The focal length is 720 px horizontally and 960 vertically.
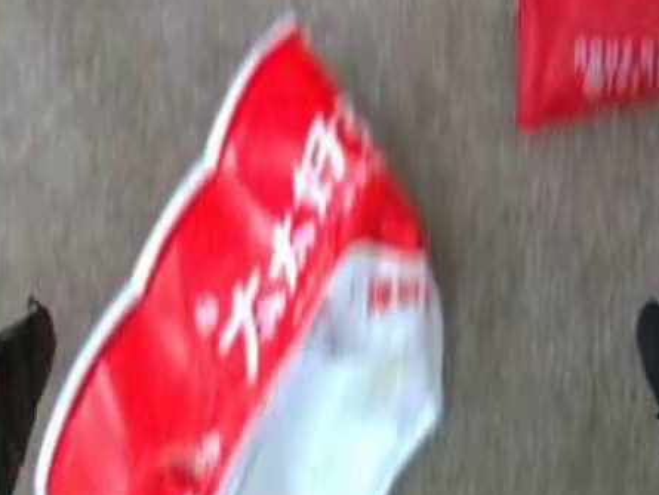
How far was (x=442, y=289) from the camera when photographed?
25.9 cm

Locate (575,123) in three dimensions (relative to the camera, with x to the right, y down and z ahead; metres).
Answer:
(0.085, -0.032, 0.259)

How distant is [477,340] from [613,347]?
0.045m

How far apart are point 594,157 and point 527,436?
0.076 m

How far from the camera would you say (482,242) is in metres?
0.259

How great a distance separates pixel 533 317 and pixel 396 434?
5.7 cm

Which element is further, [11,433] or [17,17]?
[17,17]

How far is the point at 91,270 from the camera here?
0.288m

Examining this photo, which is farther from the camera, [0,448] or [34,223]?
[34,223]

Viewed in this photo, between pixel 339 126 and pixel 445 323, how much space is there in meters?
0.065

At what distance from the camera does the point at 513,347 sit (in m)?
0.251

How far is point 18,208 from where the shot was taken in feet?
0.983

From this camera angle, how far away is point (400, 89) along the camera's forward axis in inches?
10.80

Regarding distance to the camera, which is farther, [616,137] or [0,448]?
[616,137]

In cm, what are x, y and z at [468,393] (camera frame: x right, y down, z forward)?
(4.8, 3.9, 25.1)

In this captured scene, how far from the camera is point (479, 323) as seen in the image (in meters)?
0.254

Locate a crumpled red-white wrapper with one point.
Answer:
[245, 366]

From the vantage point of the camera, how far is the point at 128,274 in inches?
11.22
